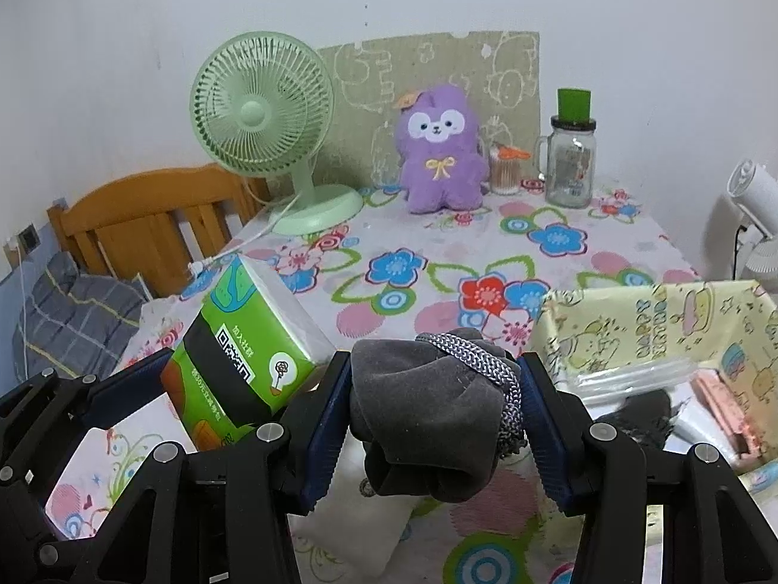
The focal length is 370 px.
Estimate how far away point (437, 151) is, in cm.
54.5
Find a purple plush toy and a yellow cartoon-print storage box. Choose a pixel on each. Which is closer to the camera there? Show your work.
Purple plush toy: at (436, 133), depth: about 54.9 cm
Yellow cartoon-print storage box: at (727, 326), depth: about 23.1 cm
Comparison: 23.1 < 54.9
Answer: yellow cartoon-print storage box
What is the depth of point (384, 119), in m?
0.637
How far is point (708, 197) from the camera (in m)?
0.661
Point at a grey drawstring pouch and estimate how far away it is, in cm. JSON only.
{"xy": [426, 415], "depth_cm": 8.8}
